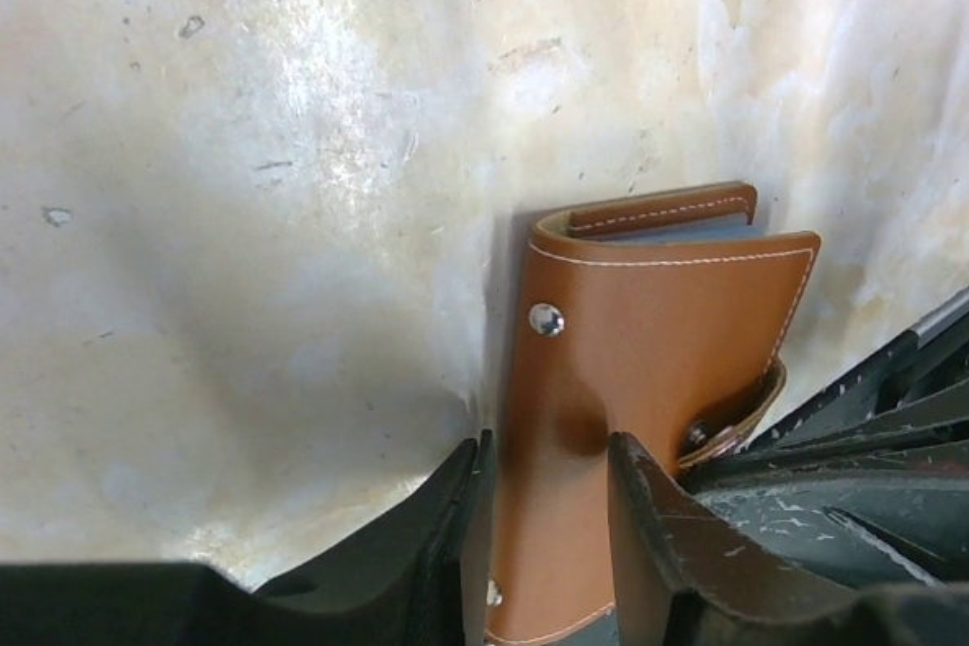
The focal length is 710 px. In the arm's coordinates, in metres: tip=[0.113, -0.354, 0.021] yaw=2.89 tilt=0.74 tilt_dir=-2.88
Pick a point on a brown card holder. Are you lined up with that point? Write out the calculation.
Brown card holder: at (654, 318)
Spot straight below the gripper: (547, 450)
Gap right in the picture ~ 0.024 m
Gap up in the picture ~ 0.025 m
Picture right, in the arm's axes = (cos(yaw), sin(yaw)) = (cos(2.89), sin(2.89)) = (-0.969, 0.249)
Picture up, in the arm's axes = (-sin(yaw), cos(yaw)) = (-0.249, -0.969)
Move = gap right * picture right + gap up * picture up = 0.024 * (-0.969, 0.249) + 0.025 * (-0.249, -0.969) = (-0.029, -0.018) m
Target = tip + move = (0.113, -0.354) + (-0.029, -0.018) = (0.084, -0.372) m
Length of the move = sqrt((-0.029)**2 + (-0.018)**2) = 0.034 m
Lined up (within 0.02 m)? 0.034 >= 0.02, so no
